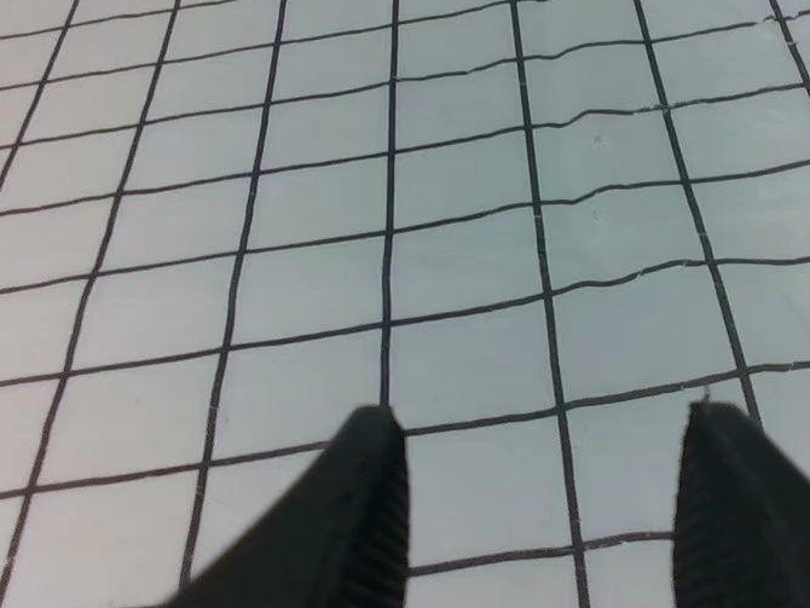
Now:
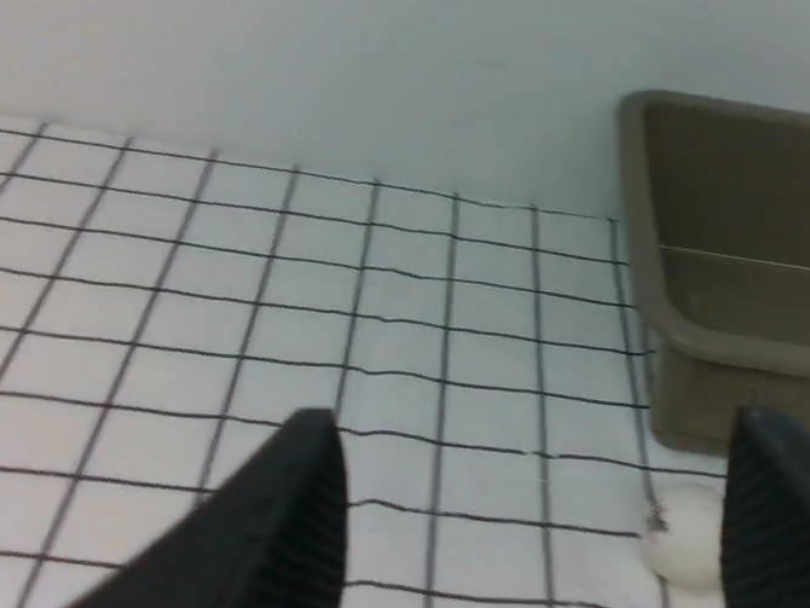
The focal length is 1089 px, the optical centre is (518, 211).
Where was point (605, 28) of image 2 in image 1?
out of view
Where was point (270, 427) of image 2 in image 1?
[448, 82]
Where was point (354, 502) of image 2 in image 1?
[568, 124]
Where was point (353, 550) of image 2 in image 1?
[582, 169]
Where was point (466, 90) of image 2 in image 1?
out of view
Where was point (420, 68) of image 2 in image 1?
out of view
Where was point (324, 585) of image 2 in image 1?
on the gripper
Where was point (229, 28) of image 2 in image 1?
out of view
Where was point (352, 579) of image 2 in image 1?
[590, 197]
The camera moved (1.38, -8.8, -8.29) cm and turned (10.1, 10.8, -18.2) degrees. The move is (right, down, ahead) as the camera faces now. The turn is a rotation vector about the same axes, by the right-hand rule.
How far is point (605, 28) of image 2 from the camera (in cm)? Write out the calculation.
In image 1: out of view, so can't triangulate
Depth by eye ~ 60.4 cm
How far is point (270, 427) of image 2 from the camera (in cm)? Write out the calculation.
In image 1: (448, 82)
Lens distortion: small
With the camera's turn undone = (448, 82) rotated by (-10.1, -10.8, 18.2) degrees = (256, 222)
Shift in y = 222 - 427 = -205 px
Pixels from centre = 222 - 211 = 11 px
Depth = (focal length * move down - pixels from centre * move ahead) / shift = (1089 * (-8.8) - 11 * (-8.29)) / (-205) = (-9583.2 - (-91.19)) / (-205) = -9492.01 / (-205) = 46.3 cm
